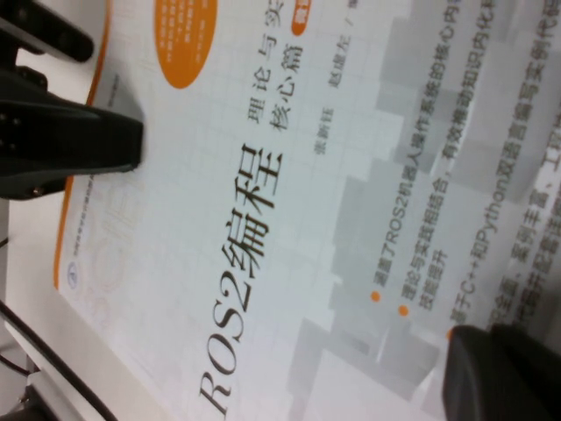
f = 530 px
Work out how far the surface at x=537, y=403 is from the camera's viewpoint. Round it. The range from the camera to the surface at x=537, y=403 is 8 cm.
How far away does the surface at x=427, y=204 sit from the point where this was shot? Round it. In camera coordinates, the surface at x=427, y=204 has a depth of 14 cm.
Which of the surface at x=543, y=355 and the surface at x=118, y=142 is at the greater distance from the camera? For the surface at x=543, y=355 versus the surface at x=118, y=142, the deeper object is the surface at x=118, y=142.
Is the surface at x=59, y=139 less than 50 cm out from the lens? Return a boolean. True
